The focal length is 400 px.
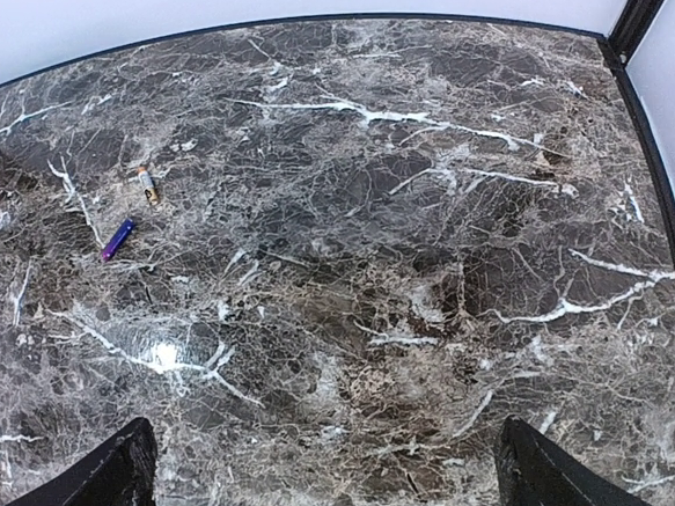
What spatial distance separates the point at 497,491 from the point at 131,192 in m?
0.396

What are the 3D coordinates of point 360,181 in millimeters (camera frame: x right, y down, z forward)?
(19, -58, 318)

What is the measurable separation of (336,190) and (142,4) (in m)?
0.360

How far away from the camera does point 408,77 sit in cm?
35.3

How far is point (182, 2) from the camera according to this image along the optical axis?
392 mm

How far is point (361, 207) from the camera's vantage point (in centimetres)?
31.1

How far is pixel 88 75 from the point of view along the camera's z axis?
0.407 metres

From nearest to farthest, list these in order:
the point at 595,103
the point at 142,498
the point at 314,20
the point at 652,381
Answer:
1. the point at 142,498
2. the point at 652,381
3. the point at 595,103
4. the point at 314,20

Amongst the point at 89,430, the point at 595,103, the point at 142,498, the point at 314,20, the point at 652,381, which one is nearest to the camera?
the point at 142,498

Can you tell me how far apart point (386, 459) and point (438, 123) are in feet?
0.905

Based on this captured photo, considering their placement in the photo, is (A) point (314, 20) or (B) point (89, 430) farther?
(A) point (314, 20)

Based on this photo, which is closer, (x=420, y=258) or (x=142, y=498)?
(x=142, y=498)

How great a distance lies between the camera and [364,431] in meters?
0.255

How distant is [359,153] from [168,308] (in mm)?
203

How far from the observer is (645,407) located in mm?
235

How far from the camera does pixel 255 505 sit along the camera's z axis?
241mm

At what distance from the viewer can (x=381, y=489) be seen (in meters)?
0.240

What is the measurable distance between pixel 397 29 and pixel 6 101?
22.43 inches

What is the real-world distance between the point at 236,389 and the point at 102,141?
0.298 m

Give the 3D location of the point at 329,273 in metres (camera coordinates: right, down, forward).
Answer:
(-0.006, 0.015, 0.295)

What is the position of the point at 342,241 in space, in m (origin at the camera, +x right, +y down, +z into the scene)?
(0.004, -0.009, 0.303)

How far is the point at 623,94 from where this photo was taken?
33.5cm
